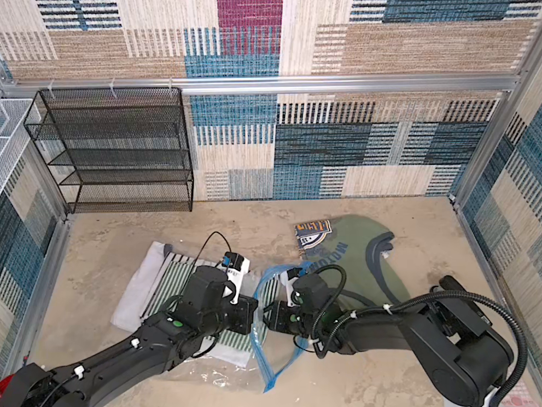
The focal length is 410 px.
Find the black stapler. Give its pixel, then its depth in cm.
(447, 285), 98.4 cm
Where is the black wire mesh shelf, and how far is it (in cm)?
(102, 146), 111.6 cm
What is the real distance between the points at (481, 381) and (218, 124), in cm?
82.4
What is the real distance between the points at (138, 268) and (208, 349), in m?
0.383
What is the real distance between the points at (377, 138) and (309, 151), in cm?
18.2
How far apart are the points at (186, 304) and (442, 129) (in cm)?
84.1
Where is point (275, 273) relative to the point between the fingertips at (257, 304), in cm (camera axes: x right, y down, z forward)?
4.0, -6.3, 2.9
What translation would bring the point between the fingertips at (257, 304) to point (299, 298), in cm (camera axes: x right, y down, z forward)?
8.0, -2.1, -6.2
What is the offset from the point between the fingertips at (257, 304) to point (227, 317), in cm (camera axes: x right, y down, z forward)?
-5.6, 0.6, -11.9
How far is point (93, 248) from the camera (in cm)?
113.9
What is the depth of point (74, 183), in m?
1.189
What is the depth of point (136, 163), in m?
1.159
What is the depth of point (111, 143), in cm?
110.7
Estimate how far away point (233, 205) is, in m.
1.242
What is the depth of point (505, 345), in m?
0.533
